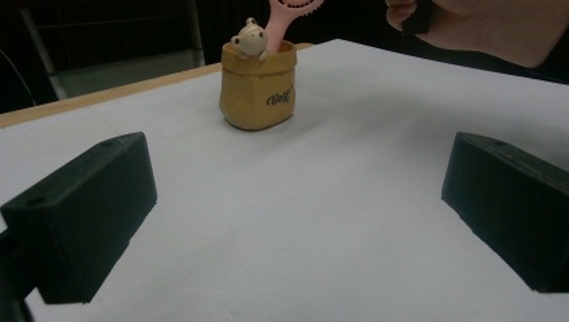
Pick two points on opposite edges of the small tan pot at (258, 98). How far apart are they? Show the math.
True size ~ 7.5 cm
Edges: (222, 85), (294, 85)
Size in the image = 294 - 222 = 72 px
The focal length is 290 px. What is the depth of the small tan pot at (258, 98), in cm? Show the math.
Depth = focal length * true size / size in the image = 290 * 7.5 / 72 = 30.2 cm
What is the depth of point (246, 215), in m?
0.208
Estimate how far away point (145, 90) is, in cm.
40.9
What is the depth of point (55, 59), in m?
1.364
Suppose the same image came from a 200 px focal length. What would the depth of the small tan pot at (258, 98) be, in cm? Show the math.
Depth = focal length * true size / size in the image = 200 * 7.5 / 72 = 20.8 cm
